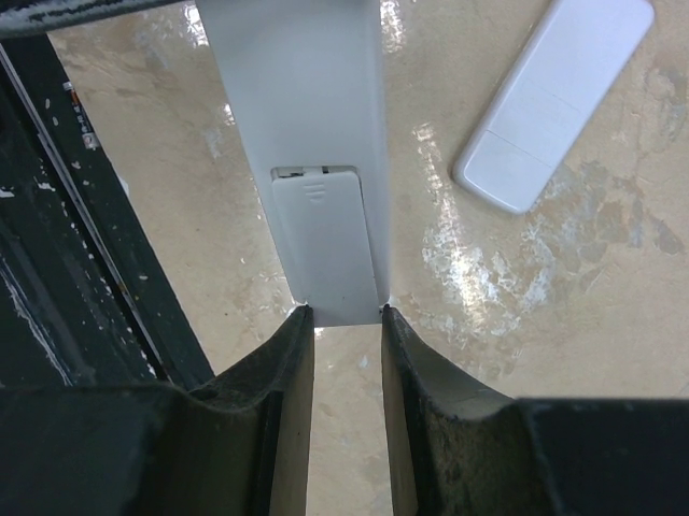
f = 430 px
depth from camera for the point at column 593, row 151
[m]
around 0.265 metres

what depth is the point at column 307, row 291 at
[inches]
around 5.4 inches

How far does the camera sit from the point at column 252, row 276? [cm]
around 29.3 centimetres

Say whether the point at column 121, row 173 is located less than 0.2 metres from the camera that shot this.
nope

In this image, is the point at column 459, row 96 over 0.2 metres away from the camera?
yep

